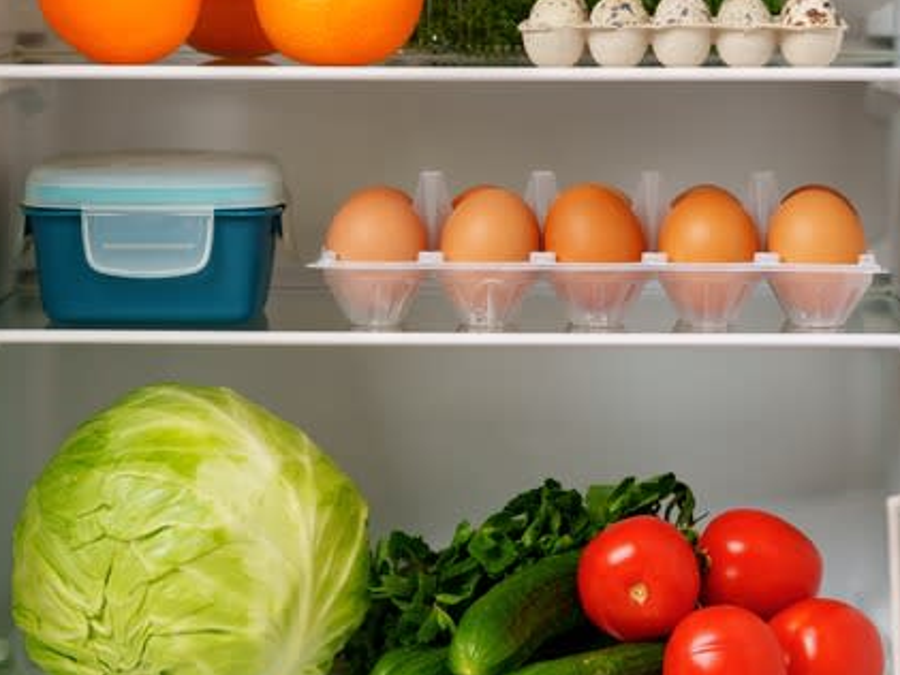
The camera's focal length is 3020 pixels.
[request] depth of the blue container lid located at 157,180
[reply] 4.5 ft.
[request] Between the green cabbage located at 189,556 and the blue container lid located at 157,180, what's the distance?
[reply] 0.6 ft.
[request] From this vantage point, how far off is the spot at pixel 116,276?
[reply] 4.5 ft.
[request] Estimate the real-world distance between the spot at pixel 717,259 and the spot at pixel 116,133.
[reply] 1.1 ft.
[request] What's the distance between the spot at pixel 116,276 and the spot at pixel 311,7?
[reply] 0.5 ft.
